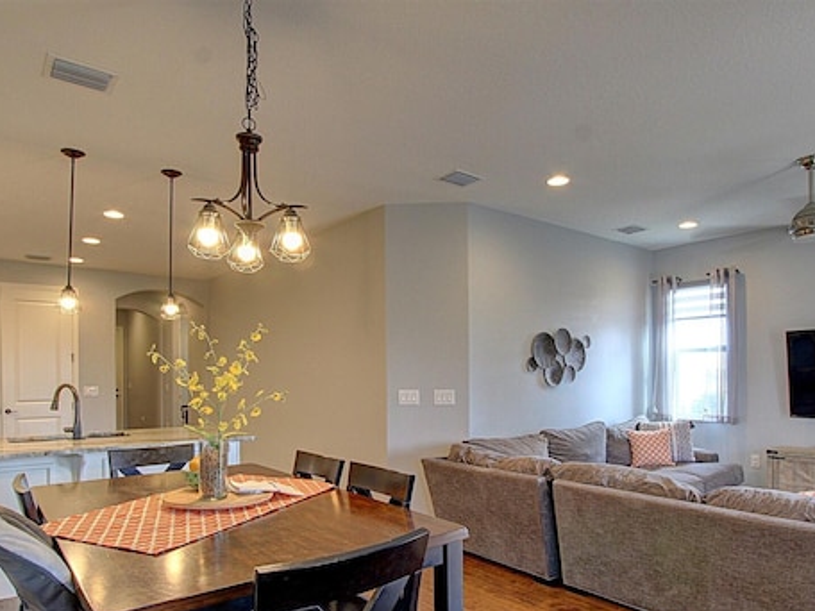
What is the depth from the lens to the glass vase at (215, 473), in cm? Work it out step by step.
Edge pixels: (213, 441), (213, 500)
Real span across the view ~ 22.9 cm
Span in pixels = 500 - 441 = 59 px
Focal length ~ 580 px
Distance from the camera = focal length * real span / span in pixels = 580 * 22.9 / 59 = 225.1 cm
